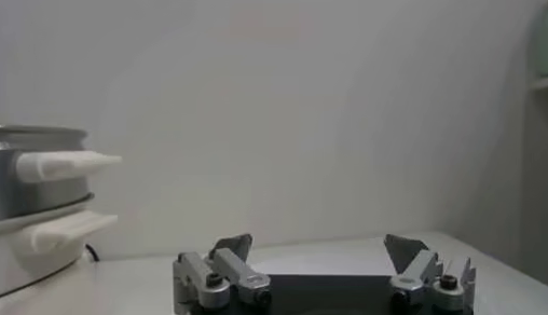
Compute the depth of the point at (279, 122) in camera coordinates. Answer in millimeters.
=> 696 millimeters.
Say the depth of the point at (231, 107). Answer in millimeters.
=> 689 millimeters.
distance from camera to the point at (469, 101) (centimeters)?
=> 71.8 centimeters.
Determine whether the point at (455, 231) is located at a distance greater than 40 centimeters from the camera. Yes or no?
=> Yes.
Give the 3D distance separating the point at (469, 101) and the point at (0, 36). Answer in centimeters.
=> 90.7 centimeters.
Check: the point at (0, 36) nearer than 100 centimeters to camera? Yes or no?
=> Yes.
